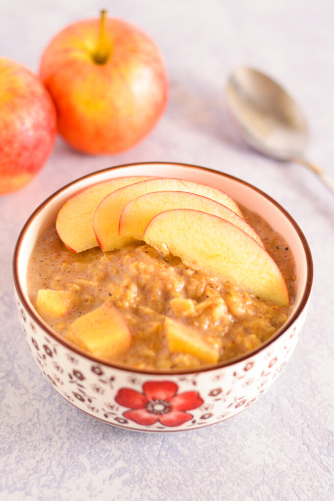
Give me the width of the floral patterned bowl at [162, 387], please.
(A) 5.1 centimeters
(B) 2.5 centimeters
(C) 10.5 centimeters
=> (C)
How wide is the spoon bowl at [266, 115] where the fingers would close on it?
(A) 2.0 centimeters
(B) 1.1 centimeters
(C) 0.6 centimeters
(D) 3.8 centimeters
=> (D)
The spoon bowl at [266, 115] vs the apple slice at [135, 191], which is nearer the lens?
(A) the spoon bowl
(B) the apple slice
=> (B)
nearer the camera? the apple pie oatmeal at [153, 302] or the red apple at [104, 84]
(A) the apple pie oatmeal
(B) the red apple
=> (A)
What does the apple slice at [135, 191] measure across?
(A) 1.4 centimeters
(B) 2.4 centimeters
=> (B)
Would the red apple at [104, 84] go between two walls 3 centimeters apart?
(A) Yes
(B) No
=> (B)
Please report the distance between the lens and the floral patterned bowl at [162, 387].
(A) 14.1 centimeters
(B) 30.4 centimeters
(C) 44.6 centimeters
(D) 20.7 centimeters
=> (B)
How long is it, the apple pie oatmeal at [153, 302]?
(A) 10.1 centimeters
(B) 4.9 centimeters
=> (A)
